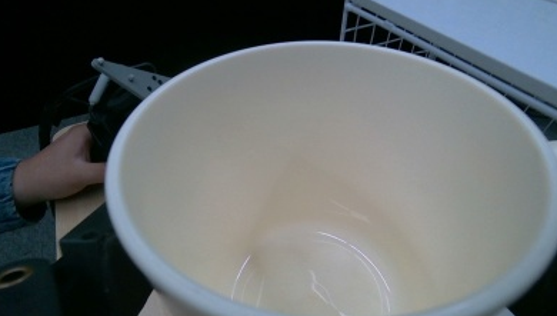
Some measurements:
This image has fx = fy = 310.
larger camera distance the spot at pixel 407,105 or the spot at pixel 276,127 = spot at pixel 276,127
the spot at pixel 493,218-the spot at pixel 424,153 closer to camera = spot at pixel 493,218
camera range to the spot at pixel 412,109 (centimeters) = 10
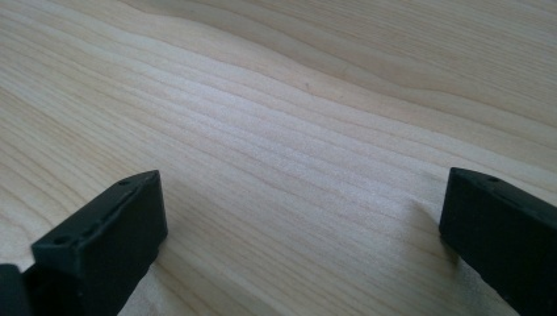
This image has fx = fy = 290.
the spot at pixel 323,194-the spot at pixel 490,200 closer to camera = spot at pixel 490,200
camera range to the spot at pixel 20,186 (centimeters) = 10
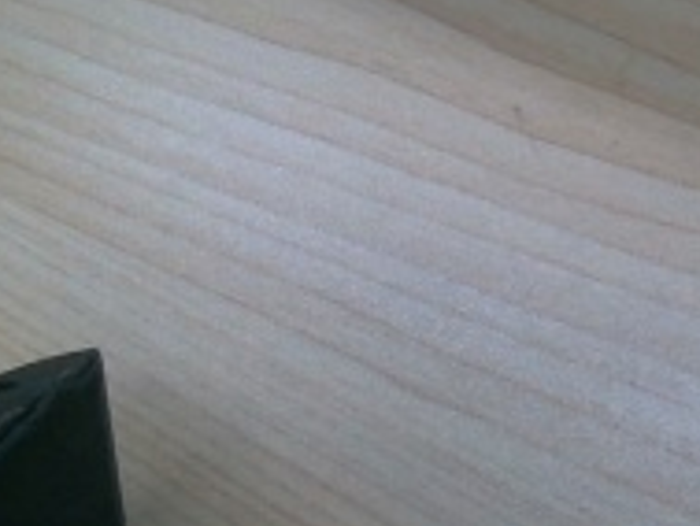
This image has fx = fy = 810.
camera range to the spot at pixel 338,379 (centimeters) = 11
